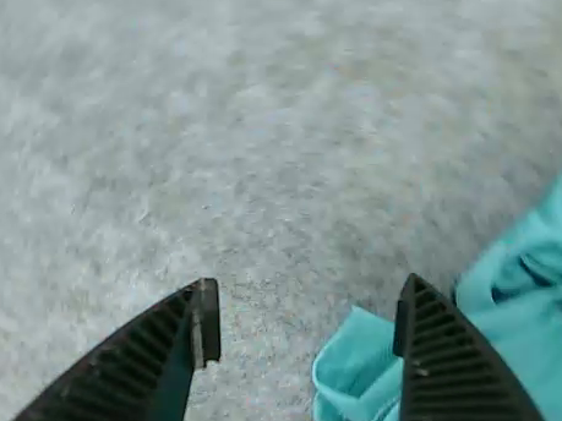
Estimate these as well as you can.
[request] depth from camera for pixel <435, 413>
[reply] 87 mm
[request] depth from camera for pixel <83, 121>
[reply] 196 mm
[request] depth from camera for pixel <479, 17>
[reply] 203 mm
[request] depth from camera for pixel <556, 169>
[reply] 213 mm
